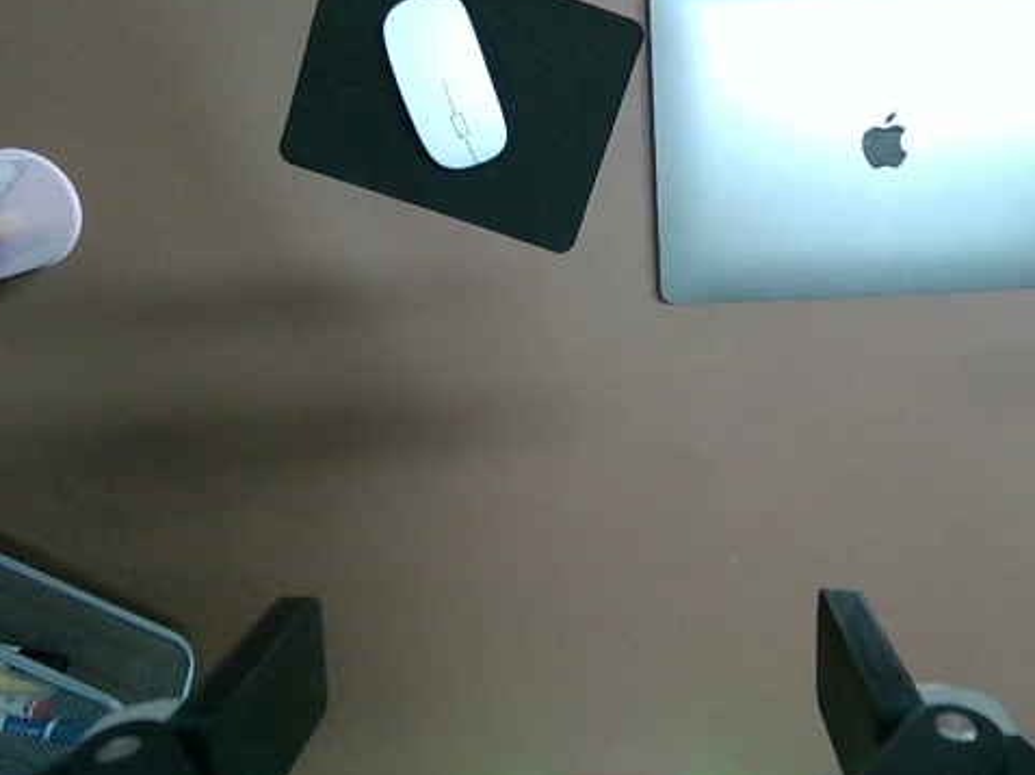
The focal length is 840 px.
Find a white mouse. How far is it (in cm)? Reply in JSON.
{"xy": [431, 37], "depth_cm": 52.6}
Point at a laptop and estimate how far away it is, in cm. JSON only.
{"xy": [869, 135], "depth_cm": 55.6}
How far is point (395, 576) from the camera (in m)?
0.621
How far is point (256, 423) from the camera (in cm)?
59.5
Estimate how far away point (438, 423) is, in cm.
59.8
